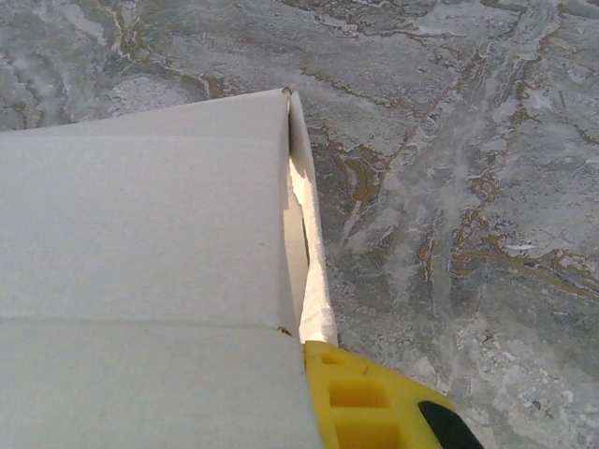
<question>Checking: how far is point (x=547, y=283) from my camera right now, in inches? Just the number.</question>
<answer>5.1</answer>
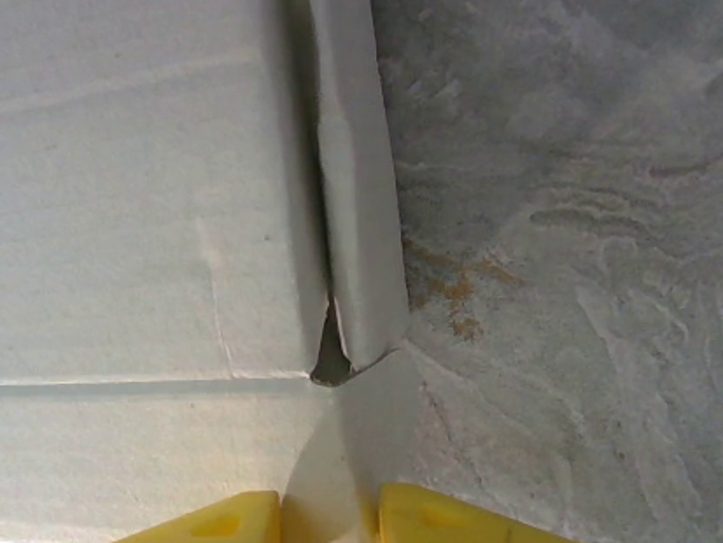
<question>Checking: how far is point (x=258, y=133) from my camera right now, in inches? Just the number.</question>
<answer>3.3</answer>
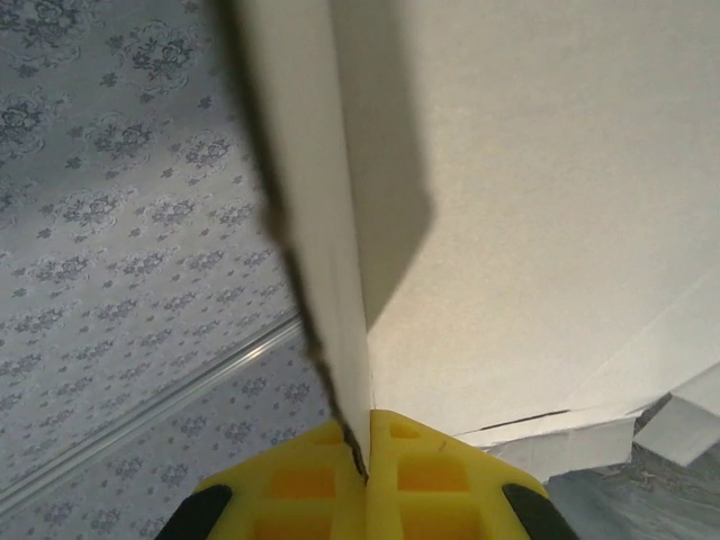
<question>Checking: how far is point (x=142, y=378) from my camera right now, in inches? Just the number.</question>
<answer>29.4</answer>
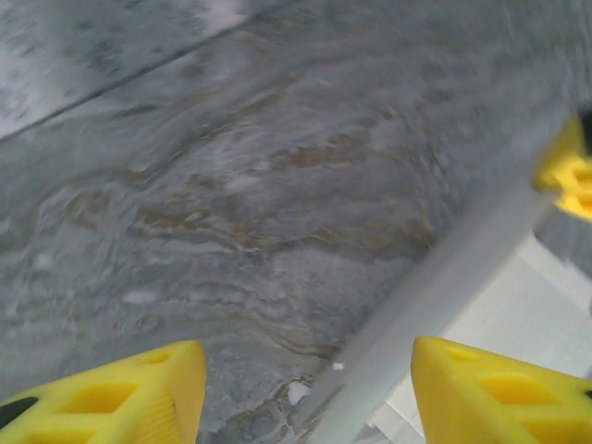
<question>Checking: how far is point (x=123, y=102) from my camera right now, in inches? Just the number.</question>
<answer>17.2</answer>
